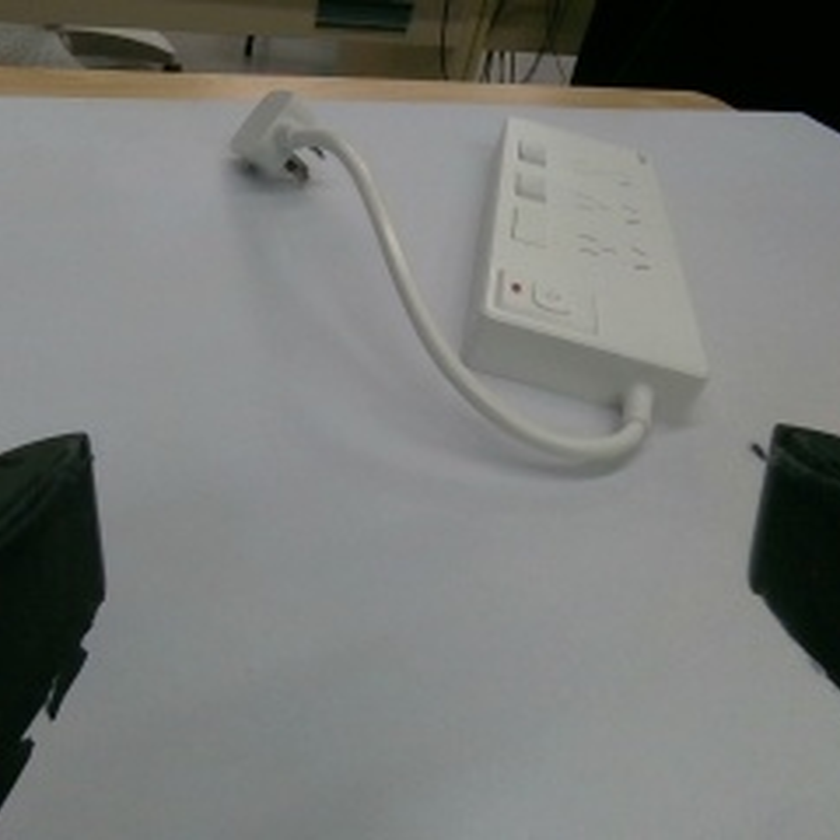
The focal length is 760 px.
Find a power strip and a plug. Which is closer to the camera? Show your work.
Power strip: at (579, 330), depth ≈ 27.3 cm
Plug: at (260, 145), depth ≈ 34.5 cm
Depths: 27.3 < 34.5
Closer: power strip
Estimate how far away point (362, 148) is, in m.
0.42
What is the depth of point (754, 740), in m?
0.19
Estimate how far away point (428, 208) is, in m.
0.38
